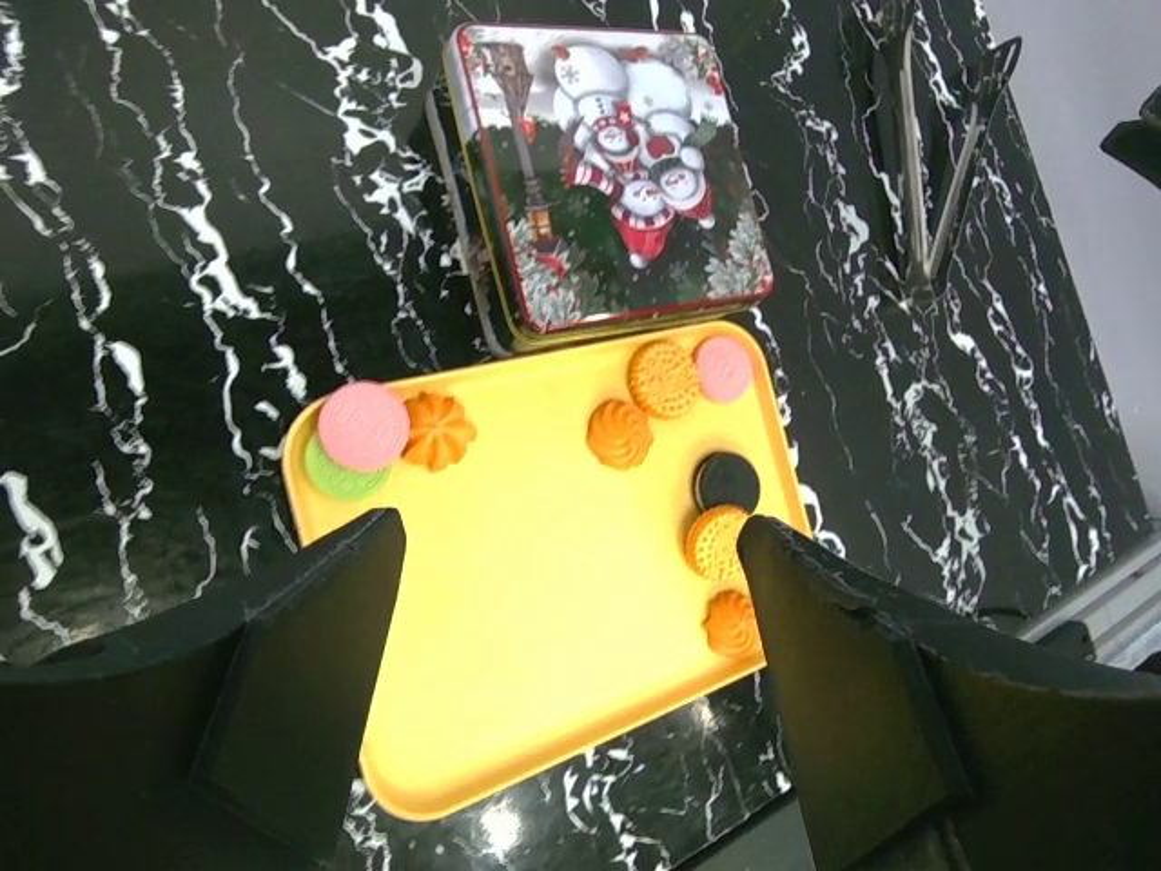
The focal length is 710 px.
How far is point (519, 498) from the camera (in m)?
0.404
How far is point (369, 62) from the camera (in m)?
0.403
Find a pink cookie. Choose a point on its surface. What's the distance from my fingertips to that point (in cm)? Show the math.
Where the fingertips would meet: pixel (574, 534), depth ≈ 14.9 cm
Pink cookie: pixel (365, 425), depth ≈ 35.5 cm
Forward = object depth − fingertip depth = 35.5 − 14.9 = 20.6 cm
Right of the fingertips ≈ -10.7 cm
Down from the fingertips ≈ -2.8 cm
Straight-line distance = √(forward² + right² + down²) = √(20.6² + (-10.7)² + (-2.8)²) = 23.4 cm
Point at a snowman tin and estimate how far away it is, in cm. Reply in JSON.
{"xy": [606, 218], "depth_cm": 38.2}
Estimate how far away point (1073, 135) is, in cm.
65.3
